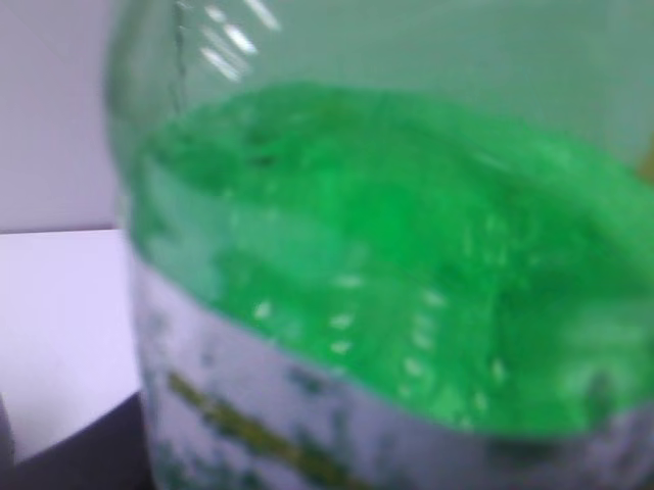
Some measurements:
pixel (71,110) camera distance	10.7 in
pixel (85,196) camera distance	11.6 in
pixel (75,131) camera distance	10.9 in
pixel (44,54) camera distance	10.0 in
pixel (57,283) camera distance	9.8 in
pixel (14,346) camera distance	8.3 in
